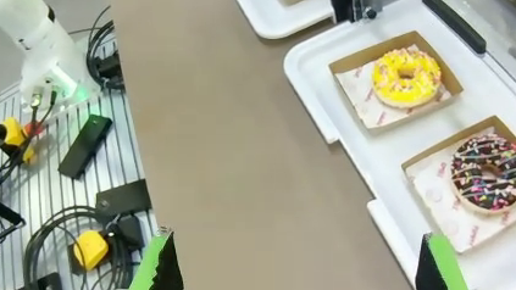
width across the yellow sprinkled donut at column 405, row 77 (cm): 9.1
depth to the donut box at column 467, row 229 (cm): 46.3
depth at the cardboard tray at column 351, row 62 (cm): 62.5
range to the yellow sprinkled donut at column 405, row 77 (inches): 23.4
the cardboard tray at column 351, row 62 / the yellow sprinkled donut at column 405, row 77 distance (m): 0.081
